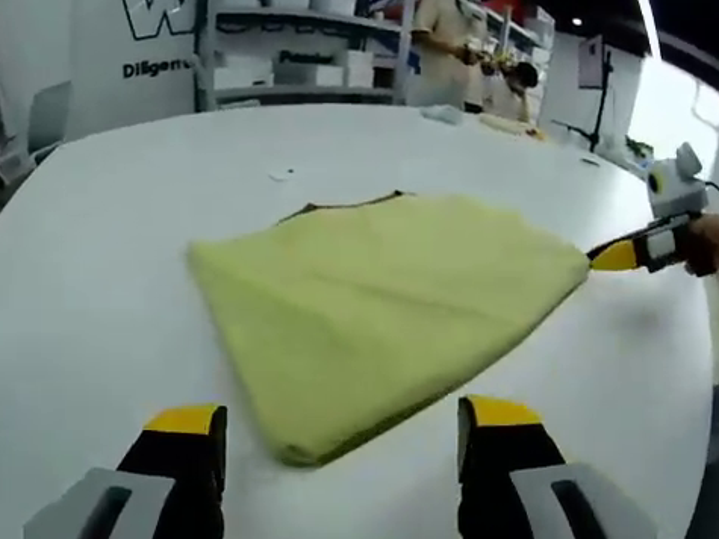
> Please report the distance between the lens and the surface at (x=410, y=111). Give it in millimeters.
Its depth is about 1085 mm.
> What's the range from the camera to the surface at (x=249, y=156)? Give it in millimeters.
Its depth is about 461 mm.
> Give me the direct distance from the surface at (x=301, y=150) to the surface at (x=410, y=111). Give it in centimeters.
Roughly 75.6 cm.
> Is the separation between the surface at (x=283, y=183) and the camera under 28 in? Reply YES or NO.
YES.
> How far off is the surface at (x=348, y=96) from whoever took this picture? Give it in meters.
2.638 m from the camera.
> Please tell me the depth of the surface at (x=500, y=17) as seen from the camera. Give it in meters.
Looks like 2.495 m.
